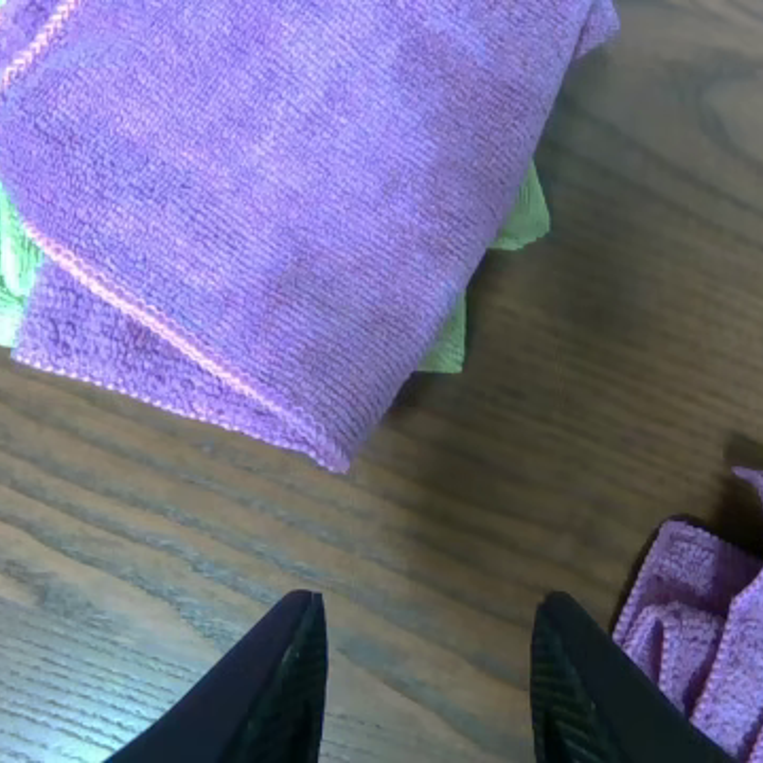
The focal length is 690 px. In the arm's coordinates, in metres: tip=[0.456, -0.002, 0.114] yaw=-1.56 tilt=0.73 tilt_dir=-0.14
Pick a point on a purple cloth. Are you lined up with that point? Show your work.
Purple cloth: pixel (213, 126)
Going straight down, the gripper lands at: (366, 592)
Error right in the picture ≈ -0.045 m
Error up in the picture ≈ 0.109 m
Picture right, in the arm's axes = (cos(yaw), sin(yaw)) = (cos(-1.56), sin(-1.56)) = (0.011, -1.000)
Picture up, in the arm's axes = (-sin(yaw), cos(yaw)) = (1.000, 0.011)
Move = error right * picture right + error up * picture up = -0.045 * (0.011, -1.000) + 0.109 * (1.000, 0.011) = (0.109, 0.046) m
New position = tip + move = (0.456, -0.002) + (0.109, 0.046) = (0.565, 0.044) m
Length of the move = sqrt(0.109^2 + 0.046^2) = 0.118 m
Lined up (within 0.02 m)? 0.118 >= 0.02, so no
